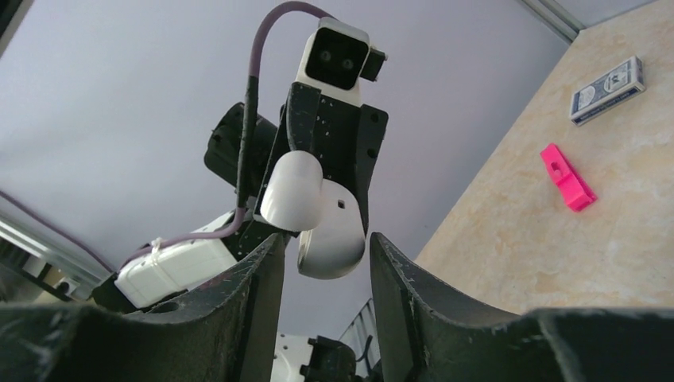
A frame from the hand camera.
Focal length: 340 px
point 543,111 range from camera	62.6 cm
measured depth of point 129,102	69.6 cm
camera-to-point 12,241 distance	71.0 cm
